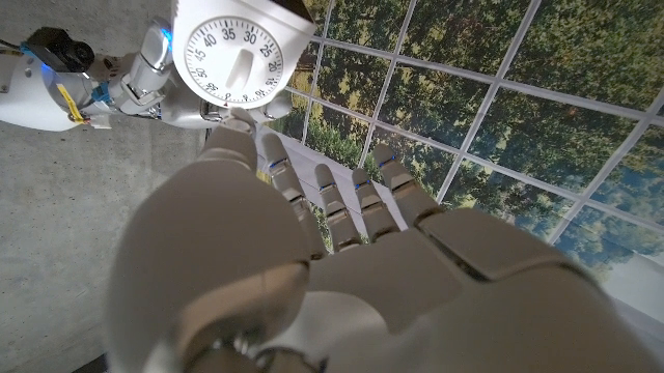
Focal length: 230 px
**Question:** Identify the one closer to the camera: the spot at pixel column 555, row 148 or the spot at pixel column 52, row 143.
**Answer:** the spot at pixel column 555, row 148

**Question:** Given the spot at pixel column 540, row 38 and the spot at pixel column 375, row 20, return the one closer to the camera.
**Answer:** the spot at pixel column 540, row 38

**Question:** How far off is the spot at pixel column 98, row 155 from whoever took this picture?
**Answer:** 80cm

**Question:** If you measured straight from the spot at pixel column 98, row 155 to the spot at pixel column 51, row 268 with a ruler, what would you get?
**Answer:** 42cm

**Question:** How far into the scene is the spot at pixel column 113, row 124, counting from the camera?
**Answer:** 79cm

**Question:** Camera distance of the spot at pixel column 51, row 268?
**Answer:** 83cm

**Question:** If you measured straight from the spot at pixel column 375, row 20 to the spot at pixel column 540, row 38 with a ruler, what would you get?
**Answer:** 30cm

